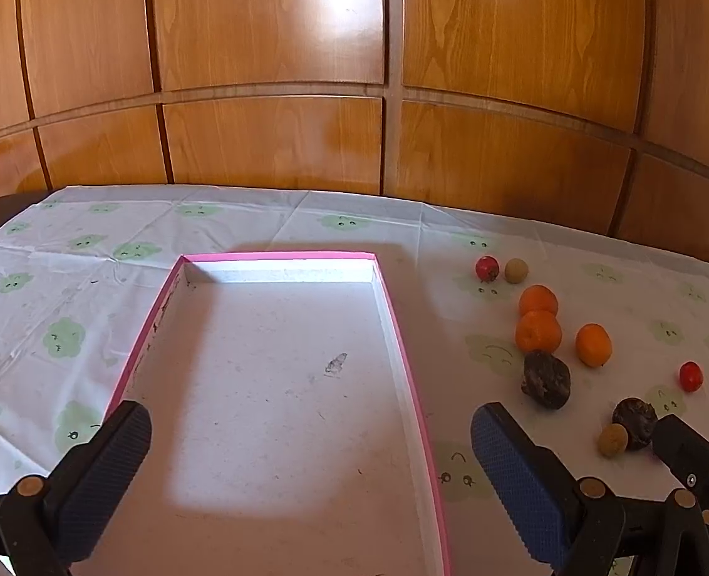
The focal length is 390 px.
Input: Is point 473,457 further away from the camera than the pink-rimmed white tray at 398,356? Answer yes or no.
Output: no
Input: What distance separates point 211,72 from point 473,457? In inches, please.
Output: roughly 23.2 inches
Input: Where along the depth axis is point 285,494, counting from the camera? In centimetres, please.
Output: roughly 19.3 centimetres
